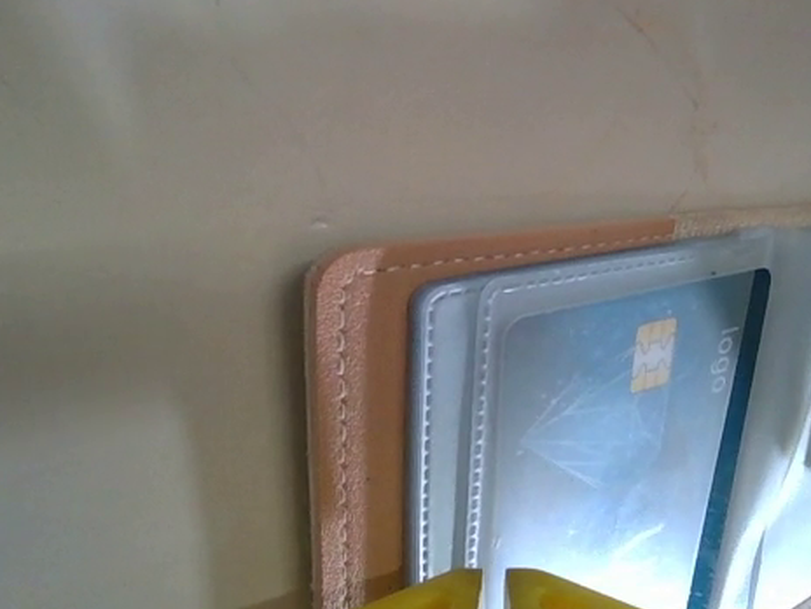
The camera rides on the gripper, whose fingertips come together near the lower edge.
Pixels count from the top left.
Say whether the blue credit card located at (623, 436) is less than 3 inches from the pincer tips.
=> Yes.
